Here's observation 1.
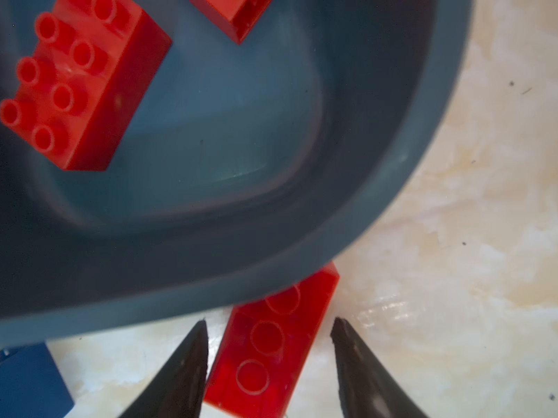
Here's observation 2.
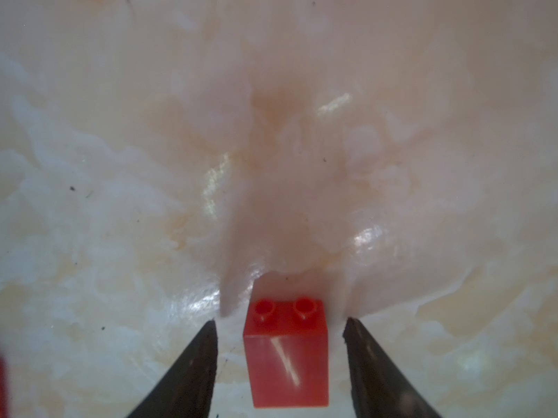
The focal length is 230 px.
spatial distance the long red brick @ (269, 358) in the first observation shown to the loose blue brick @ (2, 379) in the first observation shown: 120 millimeters
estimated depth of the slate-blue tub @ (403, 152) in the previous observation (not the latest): 36 millimeters
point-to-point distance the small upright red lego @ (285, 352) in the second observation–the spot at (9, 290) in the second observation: 122 millimeters
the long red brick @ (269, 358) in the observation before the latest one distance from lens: 88 millimeters
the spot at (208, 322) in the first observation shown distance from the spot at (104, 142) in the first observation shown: 89 millimeters
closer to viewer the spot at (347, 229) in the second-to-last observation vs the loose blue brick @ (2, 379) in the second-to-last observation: The spot at (347, 229) in the second-to-last observation
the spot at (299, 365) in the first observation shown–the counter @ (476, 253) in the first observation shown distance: 85 millimeters
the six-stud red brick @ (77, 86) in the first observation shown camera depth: 82 millimeters
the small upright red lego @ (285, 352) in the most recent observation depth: 92 millimeters
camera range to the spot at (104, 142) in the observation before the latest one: 96 millimeters
